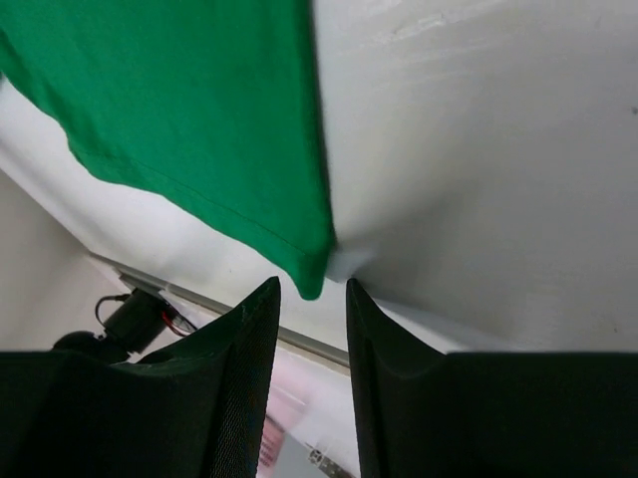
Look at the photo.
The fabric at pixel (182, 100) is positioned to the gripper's left.
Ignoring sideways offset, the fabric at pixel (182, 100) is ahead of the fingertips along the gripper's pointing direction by 30 mm.
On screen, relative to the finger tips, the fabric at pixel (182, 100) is higher.
